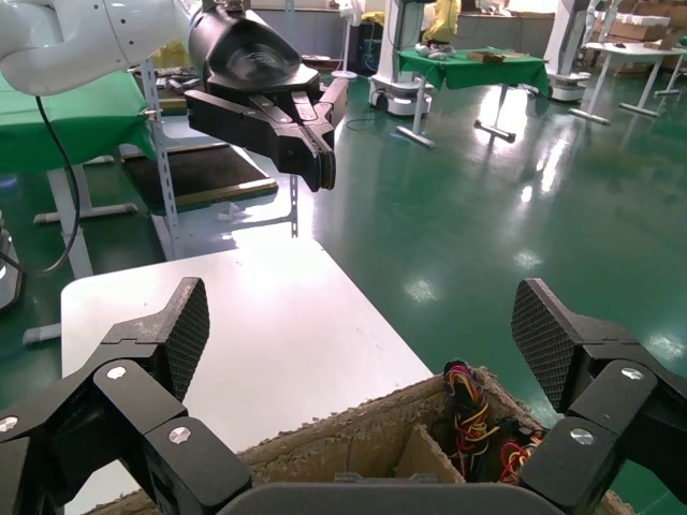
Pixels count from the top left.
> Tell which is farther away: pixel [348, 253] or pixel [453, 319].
pixel [348, 253]
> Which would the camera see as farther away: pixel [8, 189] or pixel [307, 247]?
pixel [8, 189]
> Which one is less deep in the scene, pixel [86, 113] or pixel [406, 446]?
pixel [406, 446]
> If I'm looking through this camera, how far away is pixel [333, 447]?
0.40 meters
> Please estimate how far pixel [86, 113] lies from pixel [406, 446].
1.25 meters
